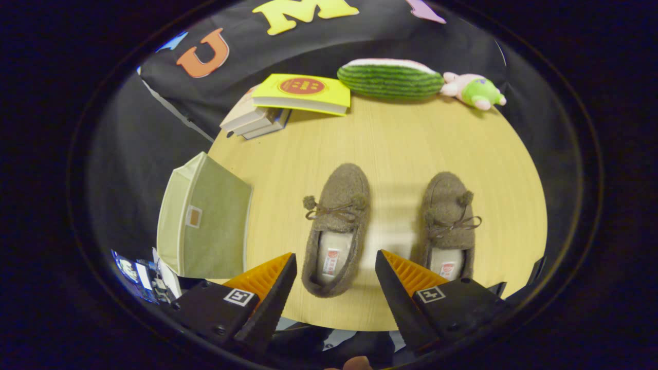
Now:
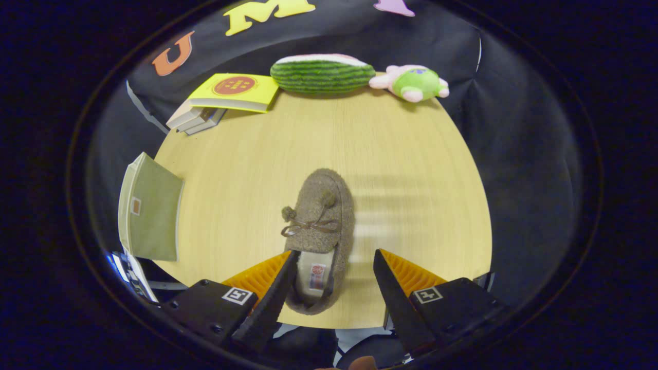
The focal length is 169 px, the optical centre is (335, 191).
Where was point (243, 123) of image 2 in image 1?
[319, 126]
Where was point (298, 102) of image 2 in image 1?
[377, 106]
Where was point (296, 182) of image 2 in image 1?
[409, 186]
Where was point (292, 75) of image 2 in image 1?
[372, 78]
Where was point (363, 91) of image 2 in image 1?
[435, 98]
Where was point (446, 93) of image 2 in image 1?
[504, 102]
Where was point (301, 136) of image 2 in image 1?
[398, 141]
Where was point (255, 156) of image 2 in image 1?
[352, 160]
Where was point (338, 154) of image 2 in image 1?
[440, 159]
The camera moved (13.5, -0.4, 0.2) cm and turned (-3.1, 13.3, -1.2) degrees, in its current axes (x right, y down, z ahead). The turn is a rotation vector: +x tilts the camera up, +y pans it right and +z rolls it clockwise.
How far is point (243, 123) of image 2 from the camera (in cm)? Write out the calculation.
In image 1: (319, 126)
Lens distortion: too large to triangulate
Depth by eye ≈ 40.5 cm
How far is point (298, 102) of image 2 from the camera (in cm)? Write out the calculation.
In image 1: (377, 106)
Lens distortion: too large to triangulate
Depth by eye ≈ 40.9 cm
